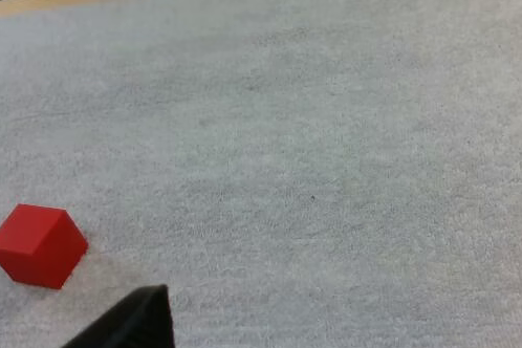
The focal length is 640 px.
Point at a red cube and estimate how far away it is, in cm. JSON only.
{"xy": [37, 243], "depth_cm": 41.6}
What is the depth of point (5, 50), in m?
0.68
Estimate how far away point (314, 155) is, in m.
0.49
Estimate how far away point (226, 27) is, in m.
0.64
